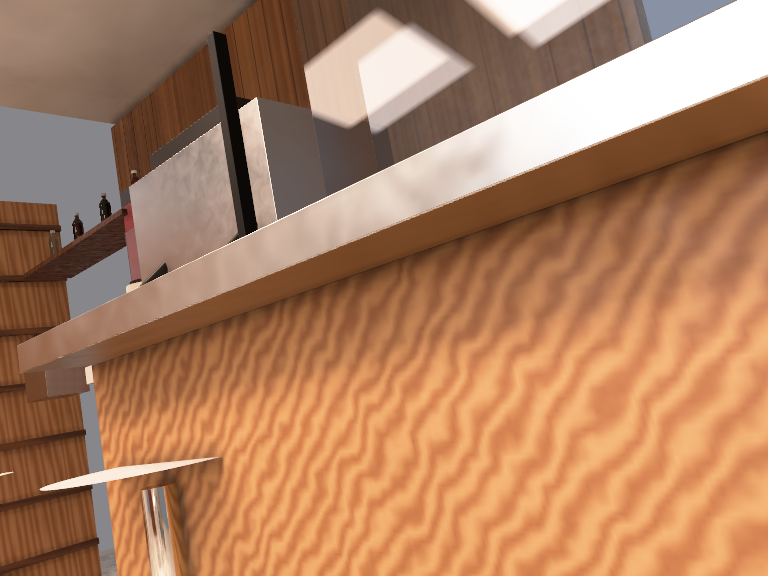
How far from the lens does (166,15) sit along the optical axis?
3189mm

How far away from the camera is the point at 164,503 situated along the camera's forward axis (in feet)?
4.08

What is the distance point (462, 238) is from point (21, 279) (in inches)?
169.48

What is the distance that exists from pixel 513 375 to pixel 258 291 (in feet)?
1.23

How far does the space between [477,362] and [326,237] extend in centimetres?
23.2

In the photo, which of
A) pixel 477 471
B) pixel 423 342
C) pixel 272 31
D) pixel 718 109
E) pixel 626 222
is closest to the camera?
pixel 718 109

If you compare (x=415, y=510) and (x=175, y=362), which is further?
(x=175, y=362)

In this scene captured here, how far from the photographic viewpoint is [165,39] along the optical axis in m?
3.39

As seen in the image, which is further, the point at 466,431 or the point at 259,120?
the point at 259,120

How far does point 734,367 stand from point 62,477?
14.822 ft

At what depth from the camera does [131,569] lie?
4.607 ft

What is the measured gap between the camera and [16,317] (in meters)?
4.29

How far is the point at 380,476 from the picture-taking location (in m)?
0.91

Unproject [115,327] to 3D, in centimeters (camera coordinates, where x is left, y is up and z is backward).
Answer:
(44.2, -6.5, -110.0)

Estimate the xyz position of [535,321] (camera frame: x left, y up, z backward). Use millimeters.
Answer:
(-168, -37, -741)

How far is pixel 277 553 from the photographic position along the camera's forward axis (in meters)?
1.07

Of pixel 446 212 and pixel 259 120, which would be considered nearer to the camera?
pixel 446 212

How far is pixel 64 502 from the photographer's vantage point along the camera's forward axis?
13.947ft

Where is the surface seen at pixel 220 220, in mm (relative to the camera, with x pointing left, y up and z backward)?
(452, 187, -1849)

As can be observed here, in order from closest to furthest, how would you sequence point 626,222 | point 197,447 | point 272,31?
point 626,222 → point 197,447 → point 272,31

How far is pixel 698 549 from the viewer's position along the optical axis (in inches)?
24.79

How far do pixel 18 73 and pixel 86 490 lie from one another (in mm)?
2594

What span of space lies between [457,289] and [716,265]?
29.4 cm
